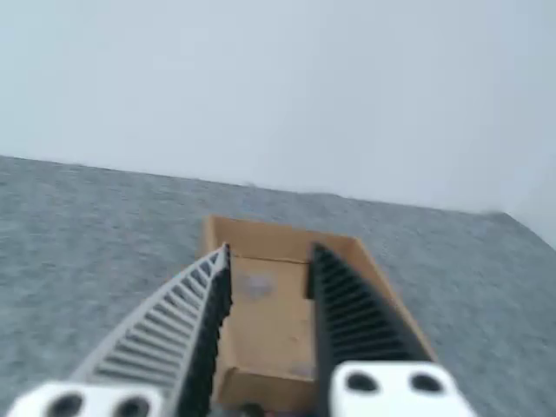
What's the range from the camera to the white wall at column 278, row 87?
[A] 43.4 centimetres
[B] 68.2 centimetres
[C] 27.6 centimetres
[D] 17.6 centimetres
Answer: [A] 43.4 centimetres
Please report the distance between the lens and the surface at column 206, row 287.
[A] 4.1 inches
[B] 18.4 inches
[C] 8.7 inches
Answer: [A] 4.1 inches
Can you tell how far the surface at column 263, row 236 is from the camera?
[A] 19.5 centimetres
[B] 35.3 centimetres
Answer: [B] 35.3 centimetres
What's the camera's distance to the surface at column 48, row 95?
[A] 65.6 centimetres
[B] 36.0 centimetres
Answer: [B] 36.0 centimetres
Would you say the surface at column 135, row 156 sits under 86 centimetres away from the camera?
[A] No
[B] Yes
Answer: [B] Yes
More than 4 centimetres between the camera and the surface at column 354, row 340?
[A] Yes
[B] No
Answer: [A] Yes
